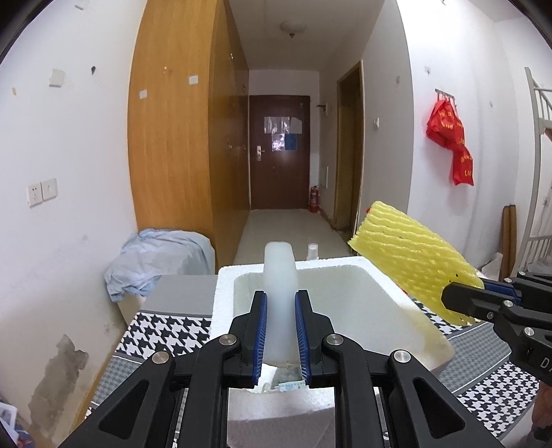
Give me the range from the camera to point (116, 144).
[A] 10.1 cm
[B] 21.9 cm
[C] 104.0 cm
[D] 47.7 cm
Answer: C
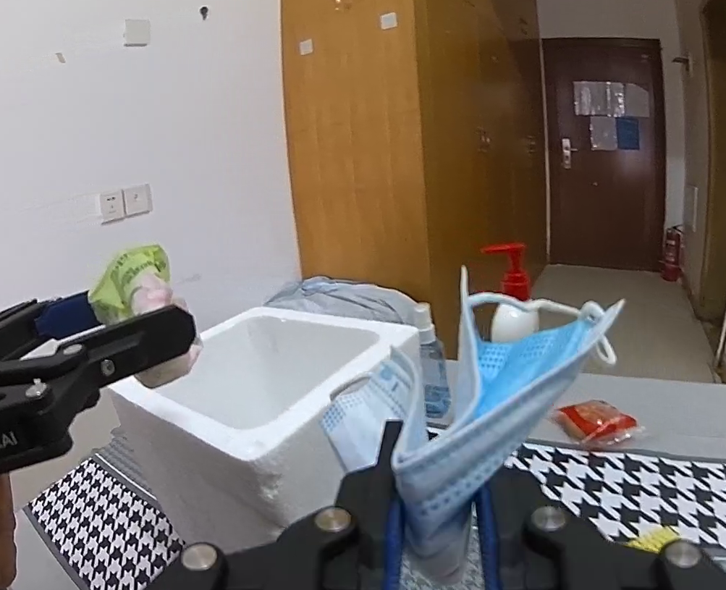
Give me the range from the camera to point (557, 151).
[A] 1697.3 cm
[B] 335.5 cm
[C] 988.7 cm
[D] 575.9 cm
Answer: B
